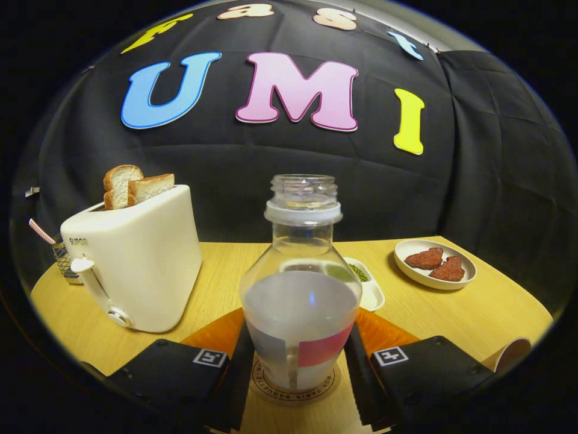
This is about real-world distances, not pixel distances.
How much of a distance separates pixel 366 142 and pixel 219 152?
43.0cm

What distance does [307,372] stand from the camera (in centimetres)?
8.4

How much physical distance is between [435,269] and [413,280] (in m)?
0.06

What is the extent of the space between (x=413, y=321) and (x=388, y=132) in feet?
2.08

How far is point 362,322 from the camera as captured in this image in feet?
0.32

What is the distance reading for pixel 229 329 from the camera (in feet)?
0.31

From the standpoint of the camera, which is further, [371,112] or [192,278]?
[371,112]

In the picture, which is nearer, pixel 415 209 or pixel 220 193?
pixel 220 193

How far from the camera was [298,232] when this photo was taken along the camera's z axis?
8.2cm

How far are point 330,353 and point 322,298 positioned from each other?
0.05m

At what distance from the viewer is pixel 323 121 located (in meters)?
0.49

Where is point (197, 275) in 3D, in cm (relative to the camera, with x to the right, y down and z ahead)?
(-16.0, 11.3, 30.2)

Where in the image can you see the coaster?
[295,395]

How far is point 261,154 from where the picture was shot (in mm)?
478

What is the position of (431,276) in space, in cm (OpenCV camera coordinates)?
(26.2, 12.3, 27.8)

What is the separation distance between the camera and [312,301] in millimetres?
74

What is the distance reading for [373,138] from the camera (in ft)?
1.78
